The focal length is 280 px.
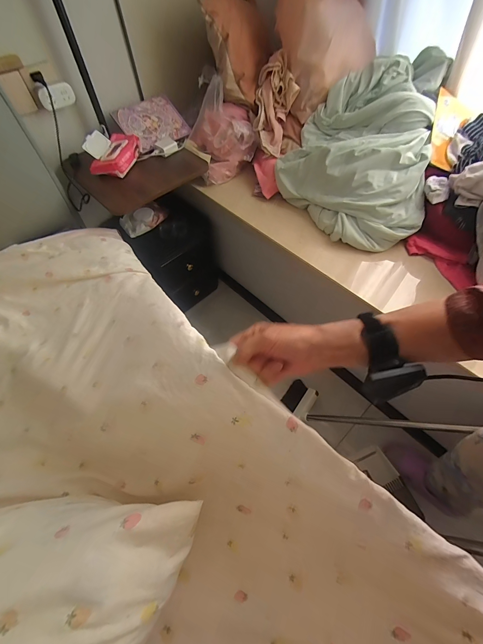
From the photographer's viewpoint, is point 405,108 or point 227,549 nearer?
point 227,549

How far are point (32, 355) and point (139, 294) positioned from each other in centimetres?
26.2

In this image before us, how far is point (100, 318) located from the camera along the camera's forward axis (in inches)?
25.08

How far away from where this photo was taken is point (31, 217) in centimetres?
86.0

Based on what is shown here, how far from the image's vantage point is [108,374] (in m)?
0.512

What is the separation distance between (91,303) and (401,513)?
709 mm

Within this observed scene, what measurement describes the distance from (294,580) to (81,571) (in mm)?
305

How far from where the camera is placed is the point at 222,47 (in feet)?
2.688

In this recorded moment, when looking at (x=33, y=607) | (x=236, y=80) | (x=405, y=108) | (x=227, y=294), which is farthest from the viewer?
(x=227, y=294)

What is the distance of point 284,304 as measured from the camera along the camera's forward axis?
42.40 inches

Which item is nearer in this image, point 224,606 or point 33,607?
point 33,607

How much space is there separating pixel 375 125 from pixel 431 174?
8.83 inches

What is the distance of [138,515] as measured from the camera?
0.364 metres

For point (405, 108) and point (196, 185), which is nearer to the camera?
point (405, 108)

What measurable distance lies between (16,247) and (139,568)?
833 mm

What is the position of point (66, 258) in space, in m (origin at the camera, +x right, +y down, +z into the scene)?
(-0.471, -0.172, 0.762)

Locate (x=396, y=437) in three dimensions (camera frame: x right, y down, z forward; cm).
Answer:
(53.6, 40.2, 98.0)

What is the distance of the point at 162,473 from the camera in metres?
0.448

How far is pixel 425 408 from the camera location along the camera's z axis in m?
0.721

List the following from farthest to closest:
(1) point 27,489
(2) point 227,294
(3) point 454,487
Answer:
1. (2) point 227,294
2. (3) point 454,487
3. (1) point 27,489

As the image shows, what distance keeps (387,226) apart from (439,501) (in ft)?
2.846

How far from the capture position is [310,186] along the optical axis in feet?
2.823

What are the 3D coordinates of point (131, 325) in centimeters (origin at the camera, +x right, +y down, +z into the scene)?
(-22.1, 0.7, 56.7)
